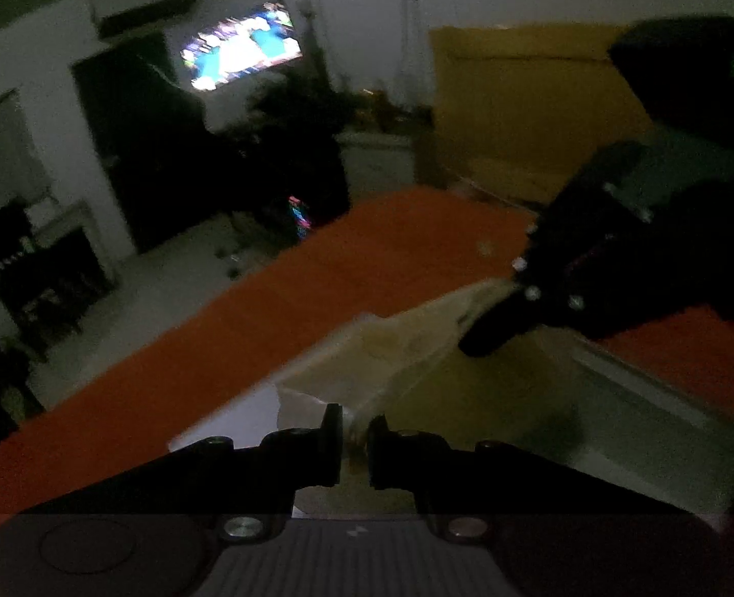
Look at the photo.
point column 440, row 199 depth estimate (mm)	898
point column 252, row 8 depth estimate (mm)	1435
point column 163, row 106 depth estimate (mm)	2424
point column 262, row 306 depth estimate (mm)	674
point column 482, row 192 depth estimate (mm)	986
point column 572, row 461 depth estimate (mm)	323
